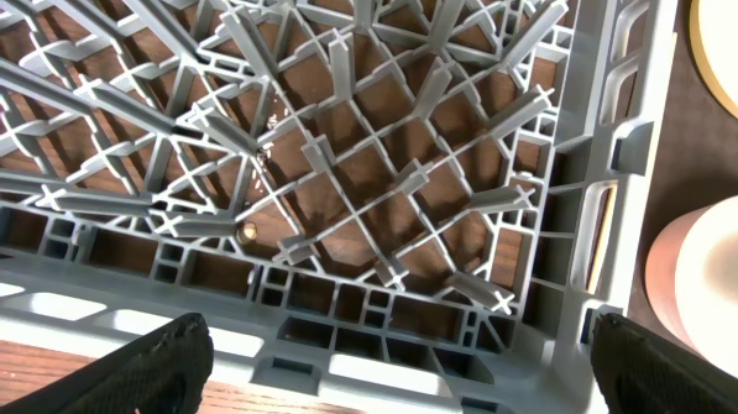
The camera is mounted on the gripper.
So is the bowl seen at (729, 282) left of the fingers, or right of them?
right
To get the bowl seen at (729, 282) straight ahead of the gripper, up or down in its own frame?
down
